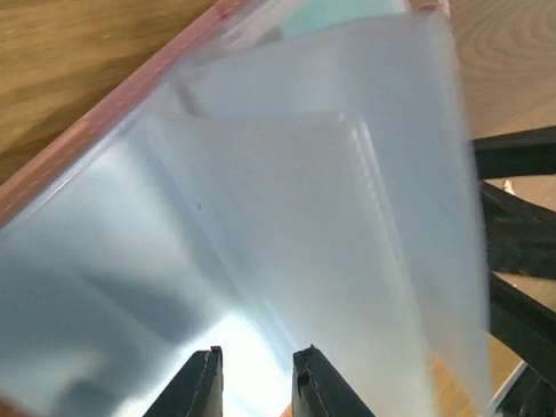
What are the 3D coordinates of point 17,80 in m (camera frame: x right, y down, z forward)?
(-0.049, -0.024, 0.081)

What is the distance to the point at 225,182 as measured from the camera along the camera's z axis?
9.0cm

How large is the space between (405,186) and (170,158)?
0.162 ft

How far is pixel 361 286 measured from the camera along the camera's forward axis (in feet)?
0.33

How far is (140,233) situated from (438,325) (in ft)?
0.26

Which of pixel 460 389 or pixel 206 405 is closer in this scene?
pixel 206 405

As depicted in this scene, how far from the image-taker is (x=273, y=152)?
0.273ft

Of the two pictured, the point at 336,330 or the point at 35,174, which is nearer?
the point at 35,174

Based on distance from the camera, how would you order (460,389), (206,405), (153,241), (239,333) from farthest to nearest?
1. (460,389)
2. (239,333)
3. (153,241)
4. (206,405)

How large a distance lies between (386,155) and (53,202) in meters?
0.07

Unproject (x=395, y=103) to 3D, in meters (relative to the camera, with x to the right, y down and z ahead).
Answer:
(0.023, -0.020, 0.089)

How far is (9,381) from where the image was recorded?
0.08m

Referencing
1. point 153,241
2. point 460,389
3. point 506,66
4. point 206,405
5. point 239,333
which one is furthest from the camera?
point 460,389

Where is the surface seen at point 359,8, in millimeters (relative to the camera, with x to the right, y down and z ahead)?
(20, -50, 115)

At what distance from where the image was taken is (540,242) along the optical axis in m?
0.09

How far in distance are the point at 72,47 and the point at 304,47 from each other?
0.151 feet

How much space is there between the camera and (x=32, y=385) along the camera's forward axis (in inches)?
3.38

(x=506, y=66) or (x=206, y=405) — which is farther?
(x=506, y=66)

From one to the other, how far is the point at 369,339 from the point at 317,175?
0.149 ft

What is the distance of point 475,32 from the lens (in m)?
0.19

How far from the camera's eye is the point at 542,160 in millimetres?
116

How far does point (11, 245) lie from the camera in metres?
0.08
